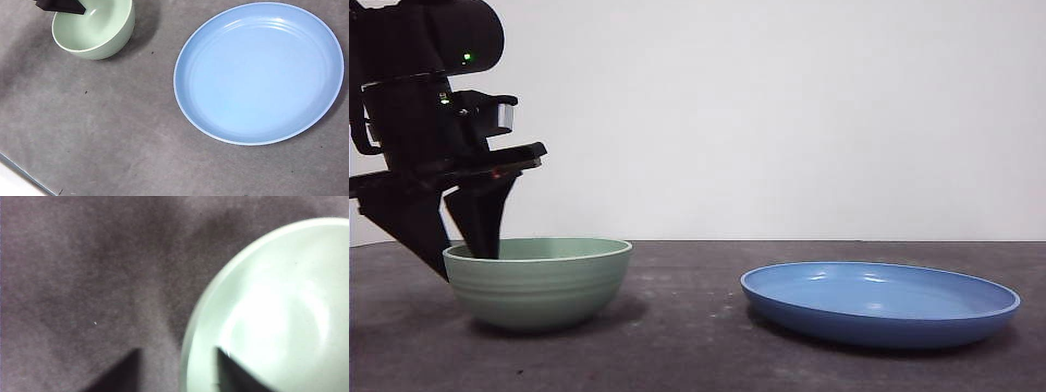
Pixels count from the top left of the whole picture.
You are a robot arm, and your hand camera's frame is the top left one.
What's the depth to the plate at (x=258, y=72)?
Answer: 37.4 centimeters.
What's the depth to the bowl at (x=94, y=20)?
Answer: 50.7 centimeters.
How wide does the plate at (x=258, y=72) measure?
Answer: 19.9 centimeters.
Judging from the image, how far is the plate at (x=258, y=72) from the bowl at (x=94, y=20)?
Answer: 30.5 centimeters.
